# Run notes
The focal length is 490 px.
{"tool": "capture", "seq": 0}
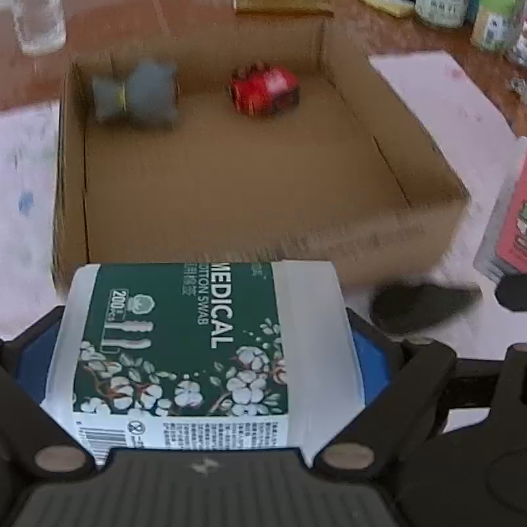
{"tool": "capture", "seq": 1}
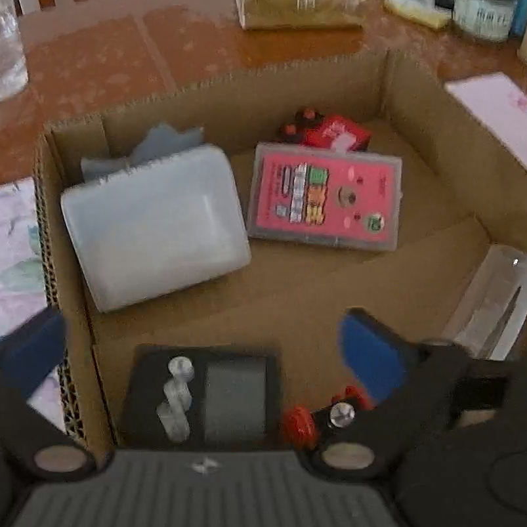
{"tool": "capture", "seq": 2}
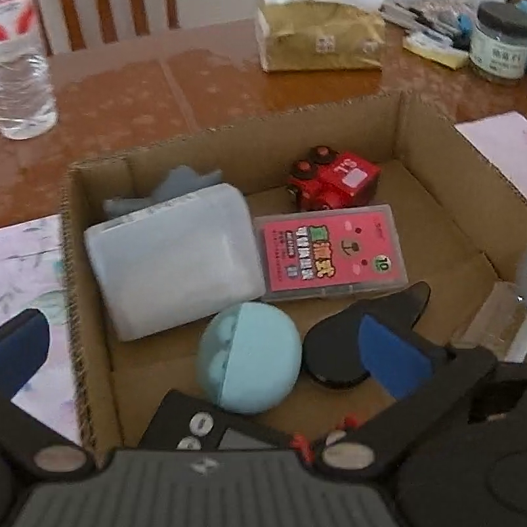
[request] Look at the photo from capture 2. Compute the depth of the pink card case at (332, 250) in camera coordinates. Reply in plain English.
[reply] Approximately 27.8 centimetres.
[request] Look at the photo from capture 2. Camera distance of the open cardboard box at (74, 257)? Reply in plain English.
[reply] It's roughly 23.9 centimetres from the lens.
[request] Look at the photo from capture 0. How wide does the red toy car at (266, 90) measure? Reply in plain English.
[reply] I'd estimate 6.0 centimetres.
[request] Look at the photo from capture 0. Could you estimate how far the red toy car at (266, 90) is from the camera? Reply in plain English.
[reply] About 41.0 centimetres.
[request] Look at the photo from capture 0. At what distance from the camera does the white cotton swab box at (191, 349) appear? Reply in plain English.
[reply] 11.5 centimetres.
